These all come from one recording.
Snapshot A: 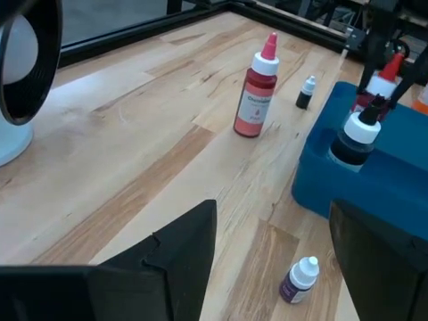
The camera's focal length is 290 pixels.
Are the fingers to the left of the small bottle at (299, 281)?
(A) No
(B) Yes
B

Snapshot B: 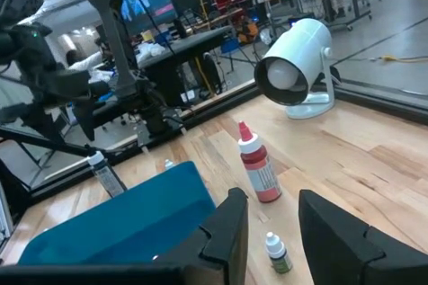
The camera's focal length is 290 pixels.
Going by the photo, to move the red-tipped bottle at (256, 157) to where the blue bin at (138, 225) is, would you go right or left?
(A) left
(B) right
A

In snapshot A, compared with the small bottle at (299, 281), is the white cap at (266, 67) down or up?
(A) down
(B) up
B

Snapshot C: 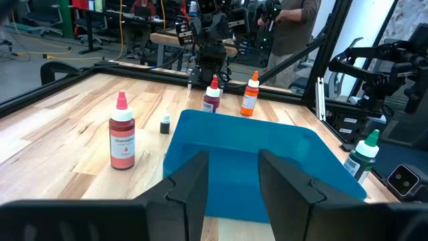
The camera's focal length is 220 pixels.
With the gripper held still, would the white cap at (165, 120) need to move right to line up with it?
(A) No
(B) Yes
B

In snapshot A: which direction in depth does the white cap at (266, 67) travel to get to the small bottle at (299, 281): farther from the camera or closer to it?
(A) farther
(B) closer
B

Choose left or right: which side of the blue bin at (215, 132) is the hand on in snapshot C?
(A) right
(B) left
A

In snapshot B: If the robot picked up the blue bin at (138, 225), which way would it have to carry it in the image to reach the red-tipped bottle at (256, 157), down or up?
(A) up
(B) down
A

